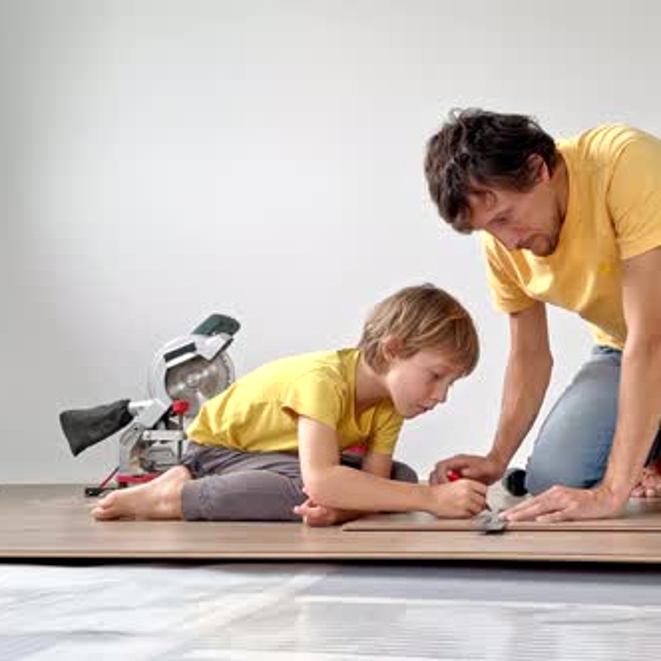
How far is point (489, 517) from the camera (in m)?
1.84
